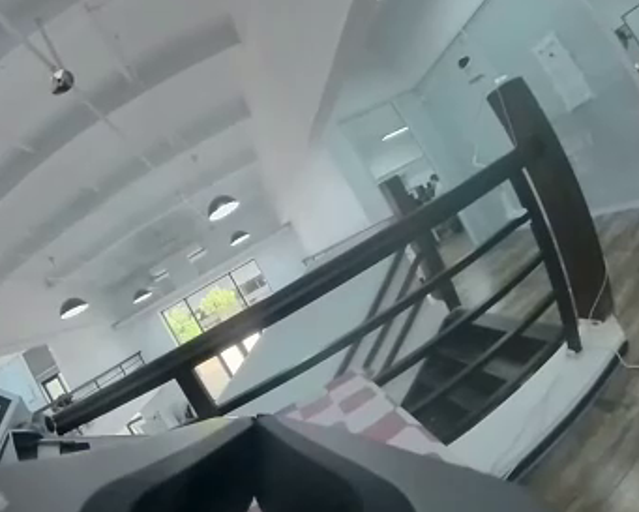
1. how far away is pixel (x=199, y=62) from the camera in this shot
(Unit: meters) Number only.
3.02
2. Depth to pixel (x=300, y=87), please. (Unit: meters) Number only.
2.86
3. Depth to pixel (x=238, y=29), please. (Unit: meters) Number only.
2.91
